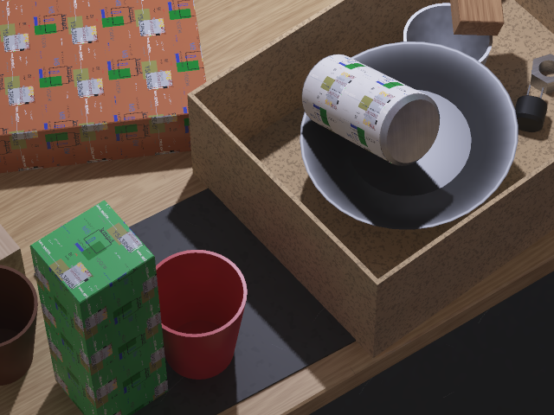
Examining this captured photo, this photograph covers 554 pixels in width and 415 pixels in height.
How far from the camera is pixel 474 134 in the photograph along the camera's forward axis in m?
1.85

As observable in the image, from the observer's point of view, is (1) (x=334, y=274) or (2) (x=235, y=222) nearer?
(1) (x=334, y=274)

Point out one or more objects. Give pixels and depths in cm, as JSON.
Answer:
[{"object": "cup", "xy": [200, 308], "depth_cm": 180.6}, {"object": "can", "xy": [370, 109], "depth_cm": 175.8}]

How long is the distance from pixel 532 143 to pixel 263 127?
0.835ft

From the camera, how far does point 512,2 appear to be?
2032mm

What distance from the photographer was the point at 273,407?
1.77 meters

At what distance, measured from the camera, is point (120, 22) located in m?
1.95

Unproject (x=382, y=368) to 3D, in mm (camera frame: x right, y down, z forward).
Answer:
(93, 143, 1819)

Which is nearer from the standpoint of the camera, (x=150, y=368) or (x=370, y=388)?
(x=150, y=368)

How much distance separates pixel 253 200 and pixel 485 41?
0.28m

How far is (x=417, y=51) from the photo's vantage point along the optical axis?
74.14 inches

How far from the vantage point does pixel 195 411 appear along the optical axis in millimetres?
1769

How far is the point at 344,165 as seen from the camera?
72.68 inches

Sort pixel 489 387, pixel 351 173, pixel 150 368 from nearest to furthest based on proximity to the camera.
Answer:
pixel 150 368 → pixel 351 173 → pixel 489 387

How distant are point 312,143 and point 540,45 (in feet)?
0.95

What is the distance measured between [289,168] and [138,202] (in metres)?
0.14

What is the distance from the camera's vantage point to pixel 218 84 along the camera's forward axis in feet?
6.02

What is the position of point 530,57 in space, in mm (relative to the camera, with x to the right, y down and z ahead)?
(246, -146, 1991)
